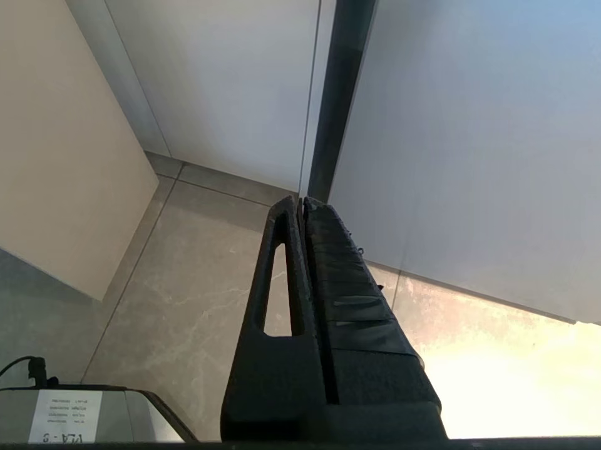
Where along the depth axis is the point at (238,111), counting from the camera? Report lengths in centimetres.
66.6 centimetres
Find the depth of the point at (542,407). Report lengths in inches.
32.7 inches
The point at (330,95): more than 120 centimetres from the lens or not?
no
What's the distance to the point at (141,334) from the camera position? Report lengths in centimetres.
80.7 centimetres
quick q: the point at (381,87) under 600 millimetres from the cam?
yes
